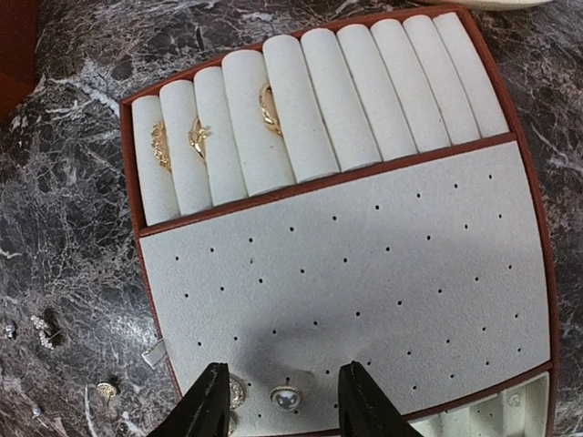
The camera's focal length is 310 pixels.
Please tell me the depth of the surface at (x=532, y=227) as seen from the camera. I need it in centimeters.
Answer: ~8.8 cm
Please tell me the depth of the surface at (x=493, y=343) as seen from the camera. I need it in centimeters.
Answer: ~8.9 cm
Please tell me the depth of the surface at (x=329, y=137) as seen from the camera. I need it in centimeters.
Answer: ~10.2 cm
Please tell me the depth of the surface at (x=249, y=323) as seen from the camera. I need it in centimeters.
Answer: ~10.4 cm
